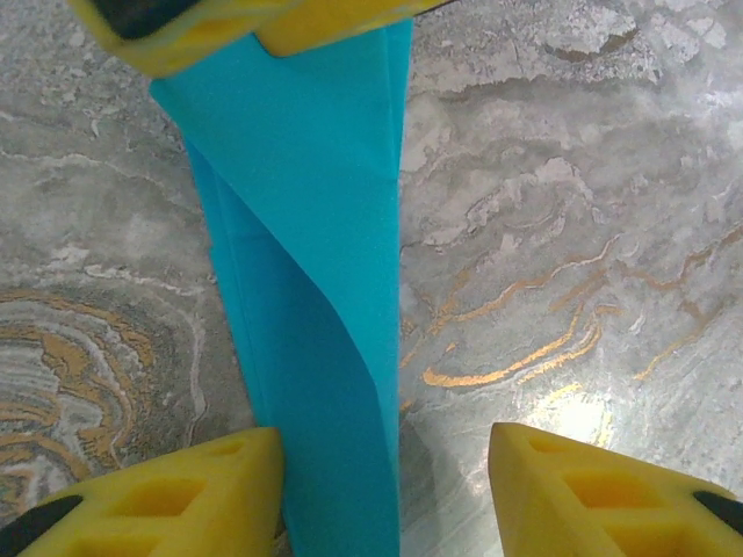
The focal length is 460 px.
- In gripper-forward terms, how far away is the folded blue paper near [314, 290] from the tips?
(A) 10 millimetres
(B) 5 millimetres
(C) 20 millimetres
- (C)
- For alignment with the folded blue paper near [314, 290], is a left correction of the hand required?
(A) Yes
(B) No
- (A)
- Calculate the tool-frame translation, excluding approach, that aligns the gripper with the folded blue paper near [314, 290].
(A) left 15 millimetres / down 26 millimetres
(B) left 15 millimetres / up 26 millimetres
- (B)
